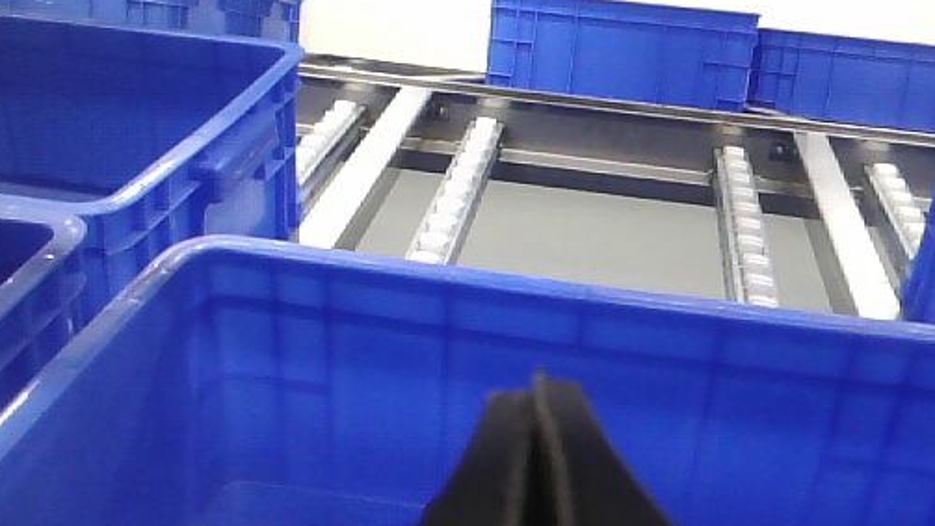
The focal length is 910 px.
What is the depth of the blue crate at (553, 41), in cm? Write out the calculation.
Real size: about 42.0 cm
Opposite edges: (490, 36), (749, 63)
Apparent size = sqrt((749 - 490)^2 + (63 - 36)^2) = 260 px
Distance from the camera = focal length * real size / apparent size = 910 * 42.0 / 260 = 147.0 cm
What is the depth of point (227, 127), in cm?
62.9
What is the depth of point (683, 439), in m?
0.490
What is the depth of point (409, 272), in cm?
46.9
